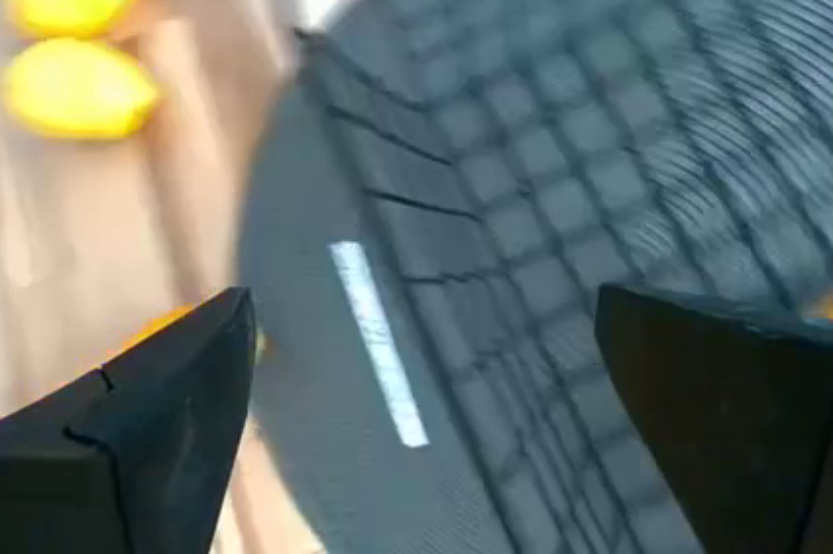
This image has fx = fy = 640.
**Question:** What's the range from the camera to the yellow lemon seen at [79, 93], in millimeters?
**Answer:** About 309 mm.

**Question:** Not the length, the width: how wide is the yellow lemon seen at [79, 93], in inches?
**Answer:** About 1.9 in.

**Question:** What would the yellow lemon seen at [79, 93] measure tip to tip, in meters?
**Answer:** About 0.074 m.

